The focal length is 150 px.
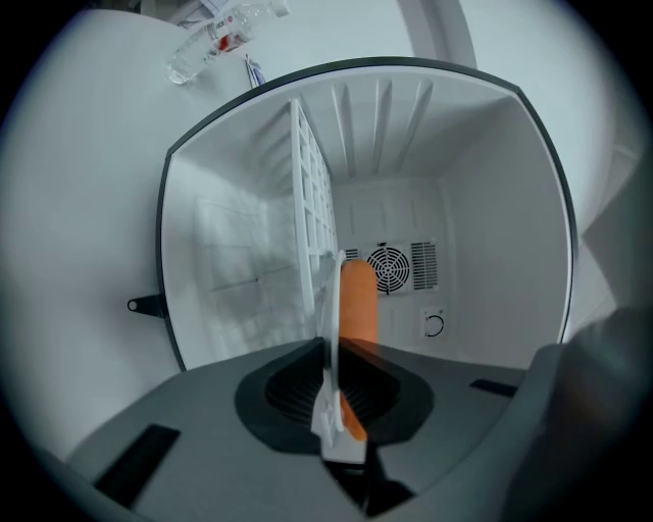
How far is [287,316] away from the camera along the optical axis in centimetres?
31.3

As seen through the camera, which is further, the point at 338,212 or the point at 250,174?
the point at 338,212

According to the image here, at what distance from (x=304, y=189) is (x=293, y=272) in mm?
206

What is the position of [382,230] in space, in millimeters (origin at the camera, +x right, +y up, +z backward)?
(98, 58, -272)

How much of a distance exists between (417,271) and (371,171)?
198 mm

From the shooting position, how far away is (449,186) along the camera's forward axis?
8.42 inches

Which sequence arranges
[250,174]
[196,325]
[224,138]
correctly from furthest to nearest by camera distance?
[250,174] → [196,325] → [224,138]

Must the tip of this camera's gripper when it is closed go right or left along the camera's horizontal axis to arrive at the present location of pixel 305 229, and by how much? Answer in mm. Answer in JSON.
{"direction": "left", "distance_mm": 26}

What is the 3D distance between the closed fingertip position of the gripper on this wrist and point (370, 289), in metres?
0.061

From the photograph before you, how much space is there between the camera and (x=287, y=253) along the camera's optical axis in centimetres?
30.9

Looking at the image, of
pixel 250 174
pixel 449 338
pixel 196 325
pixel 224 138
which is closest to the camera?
pixel 224 138

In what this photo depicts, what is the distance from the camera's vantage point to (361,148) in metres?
0.180

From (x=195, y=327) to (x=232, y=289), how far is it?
8.4 cm

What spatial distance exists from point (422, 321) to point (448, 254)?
139 mm

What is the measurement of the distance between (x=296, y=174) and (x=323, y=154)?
0.109 meters

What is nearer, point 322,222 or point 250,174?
point 322,222

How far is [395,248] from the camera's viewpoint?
0.268 metres

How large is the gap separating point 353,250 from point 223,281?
0.225 metres

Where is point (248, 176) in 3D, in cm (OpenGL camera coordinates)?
(-12.4, 13.3, -20.5)

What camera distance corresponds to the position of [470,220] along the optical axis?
18.3 cm

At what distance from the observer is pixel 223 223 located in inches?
8.47

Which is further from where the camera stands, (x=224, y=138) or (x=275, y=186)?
(x=275, y=186)

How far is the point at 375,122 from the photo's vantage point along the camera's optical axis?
0.437 ft

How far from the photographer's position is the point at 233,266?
0.756 feet

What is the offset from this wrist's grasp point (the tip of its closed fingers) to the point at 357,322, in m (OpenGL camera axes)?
(0.018, -0.002, -0.024)

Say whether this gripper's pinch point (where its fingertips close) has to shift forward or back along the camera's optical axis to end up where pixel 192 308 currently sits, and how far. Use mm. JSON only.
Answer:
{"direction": "forward", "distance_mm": 40}

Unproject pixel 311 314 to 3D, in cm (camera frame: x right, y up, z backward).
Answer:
(-1.3, -4.0, -11.3)
